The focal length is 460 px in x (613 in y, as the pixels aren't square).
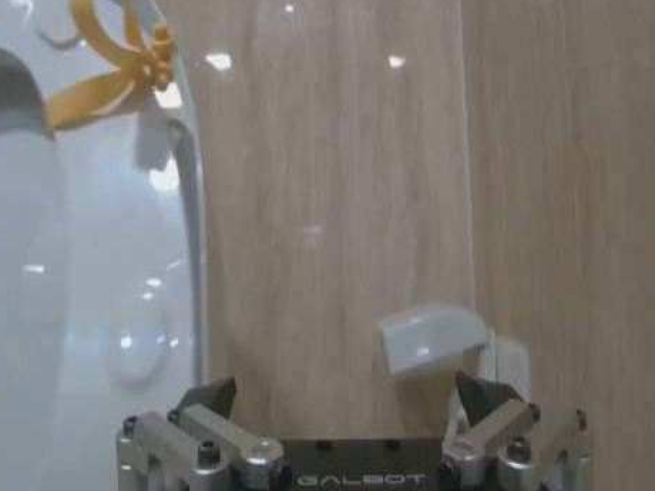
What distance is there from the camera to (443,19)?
1.959ft

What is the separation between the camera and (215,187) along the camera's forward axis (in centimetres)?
56.3

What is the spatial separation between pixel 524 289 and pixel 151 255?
1.225 feet

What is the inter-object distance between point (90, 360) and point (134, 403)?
35 mm

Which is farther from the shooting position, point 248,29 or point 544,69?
point 248,29

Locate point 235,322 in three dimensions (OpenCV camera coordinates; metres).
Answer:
(-0.107, 0.068, 0.539)

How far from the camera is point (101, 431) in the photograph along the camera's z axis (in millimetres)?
255

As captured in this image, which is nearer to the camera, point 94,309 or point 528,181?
point 94,309

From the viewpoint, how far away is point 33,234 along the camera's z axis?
0.357 m

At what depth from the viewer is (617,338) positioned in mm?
334

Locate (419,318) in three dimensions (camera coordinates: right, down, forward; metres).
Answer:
(0.101, 0.060, 0.500)

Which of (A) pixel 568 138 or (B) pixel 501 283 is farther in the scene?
(B) pixel 501 283

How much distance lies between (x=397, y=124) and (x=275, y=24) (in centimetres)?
18.5

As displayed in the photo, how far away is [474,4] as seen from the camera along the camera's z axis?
595mm

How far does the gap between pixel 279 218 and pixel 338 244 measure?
0.243 ft

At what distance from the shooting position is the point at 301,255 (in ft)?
1.807

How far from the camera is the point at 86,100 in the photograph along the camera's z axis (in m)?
0.327
